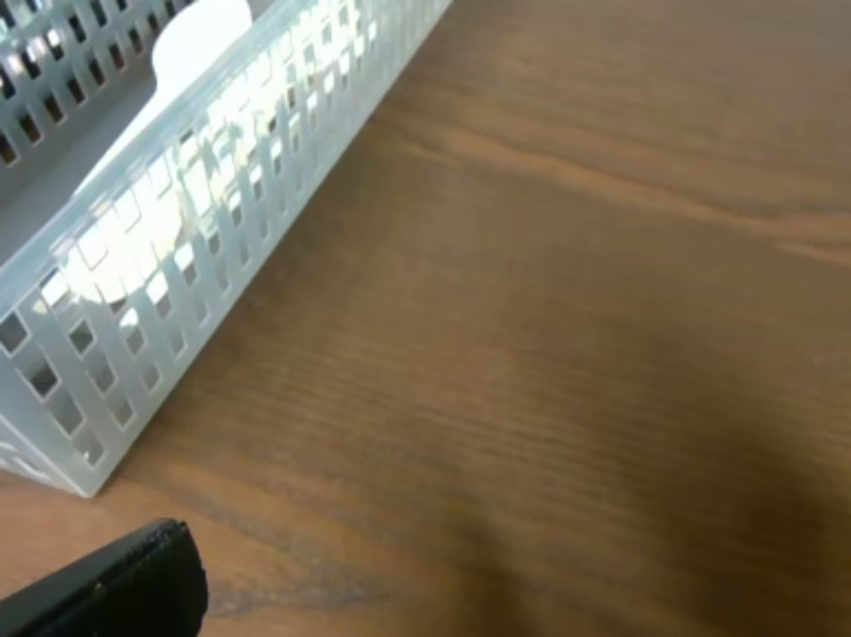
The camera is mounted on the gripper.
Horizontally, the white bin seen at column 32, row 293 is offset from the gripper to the left.
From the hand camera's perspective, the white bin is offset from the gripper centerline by 11 mm up.
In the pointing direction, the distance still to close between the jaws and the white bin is 72 mm.
